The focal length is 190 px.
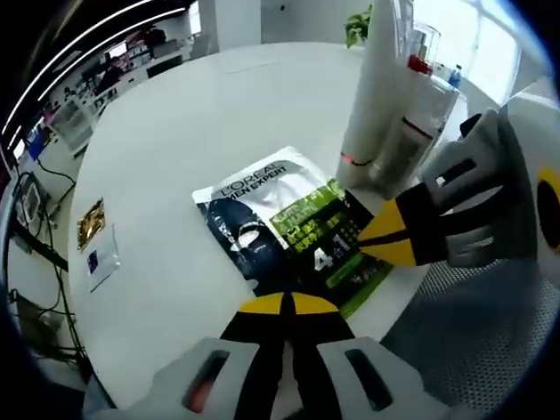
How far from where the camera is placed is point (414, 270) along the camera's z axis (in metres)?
0.12

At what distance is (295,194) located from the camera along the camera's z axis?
16.4 cm

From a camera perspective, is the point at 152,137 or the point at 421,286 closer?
the point at 421,286

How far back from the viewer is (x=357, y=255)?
134 millimetres

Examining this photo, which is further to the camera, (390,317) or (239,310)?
(390,317)

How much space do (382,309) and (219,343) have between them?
11.6 cm

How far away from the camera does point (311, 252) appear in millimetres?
136

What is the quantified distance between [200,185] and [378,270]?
0.593 ft

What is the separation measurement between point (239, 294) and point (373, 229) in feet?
0.35

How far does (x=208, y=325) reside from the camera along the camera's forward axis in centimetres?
10.9

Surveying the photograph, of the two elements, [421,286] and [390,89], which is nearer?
[390,89]

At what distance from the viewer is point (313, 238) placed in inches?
5.57

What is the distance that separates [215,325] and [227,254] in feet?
0.18

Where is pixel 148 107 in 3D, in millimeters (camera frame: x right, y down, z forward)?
(-335, -257, 336)

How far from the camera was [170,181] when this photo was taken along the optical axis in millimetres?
183

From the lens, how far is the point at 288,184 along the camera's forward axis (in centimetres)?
17.1

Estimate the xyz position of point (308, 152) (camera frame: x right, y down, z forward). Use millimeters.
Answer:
(31, -64, 201)

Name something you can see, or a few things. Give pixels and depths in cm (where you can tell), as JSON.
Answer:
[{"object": "face-mask sachet", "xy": [287, 229], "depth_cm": 14.6}, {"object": "round white table", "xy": [193, 120], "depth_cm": 25.7}, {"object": "clear pouch", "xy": [416, 129]}, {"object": "tall white tube", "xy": [376, 84], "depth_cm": 8.6}]
